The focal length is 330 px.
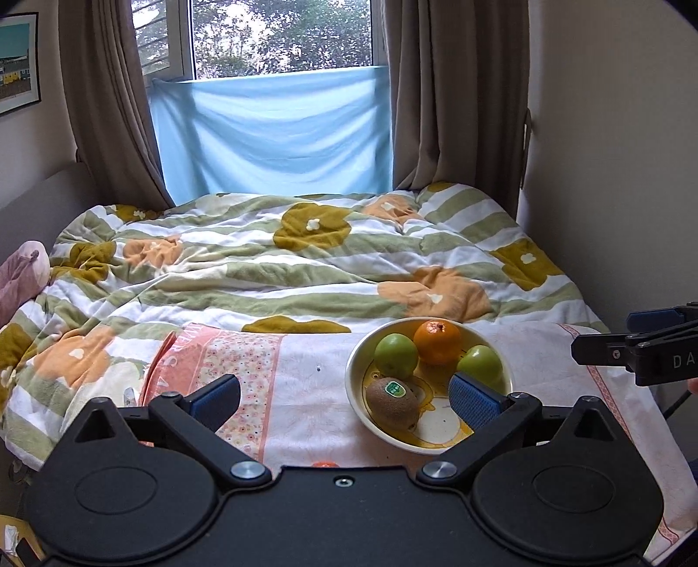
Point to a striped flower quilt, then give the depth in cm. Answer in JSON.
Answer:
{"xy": [306, 271], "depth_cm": 88.9}

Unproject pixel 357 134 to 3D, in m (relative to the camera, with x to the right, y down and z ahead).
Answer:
(0.066, -0.792, 1.391)

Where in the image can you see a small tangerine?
(325, 465)

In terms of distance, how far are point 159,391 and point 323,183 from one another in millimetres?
1345

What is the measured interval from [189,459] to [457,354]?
366mm

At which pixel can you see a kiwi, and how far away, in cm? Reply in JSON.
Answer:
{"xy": [391, 402], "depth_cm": 31.9}

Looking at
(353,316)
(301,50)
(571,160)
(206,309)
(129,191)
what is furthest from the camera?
(129,191)

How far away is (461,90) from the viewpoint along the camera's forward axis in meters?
1.011

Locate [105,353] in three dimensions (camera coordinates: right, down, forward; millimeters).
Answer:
(-617, 133, 670)

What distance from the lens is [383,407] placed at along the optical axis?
31.9cm

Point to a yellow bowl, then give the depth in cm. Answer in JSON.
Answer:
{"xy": [355, 392], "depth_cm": 35.1}

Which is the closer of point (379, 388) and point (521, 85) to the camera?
point (379, 388)

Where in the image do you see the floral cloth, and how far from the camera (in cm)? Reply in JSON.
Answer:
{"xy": [306, 392], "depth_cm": 38.5}

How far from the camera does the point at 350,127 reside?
1370 mm

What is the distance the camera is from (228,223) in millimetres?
1141

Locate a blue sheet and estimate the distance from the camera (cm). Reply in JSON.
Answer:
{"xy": [275, 135], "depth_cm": 137.3}

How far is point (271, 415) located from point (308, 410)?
4.5 cm

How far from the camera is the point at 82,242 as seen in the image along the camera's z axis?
37.36 inches

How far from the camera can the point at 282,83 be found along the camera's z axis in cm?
121.9

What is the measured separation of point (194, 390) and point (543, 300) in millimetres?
811

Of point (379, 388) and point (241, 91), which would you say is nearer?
point (379, 388)

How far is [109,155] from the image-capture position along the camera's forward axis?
113.8 cm

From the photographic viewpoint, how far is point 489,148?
1.222m
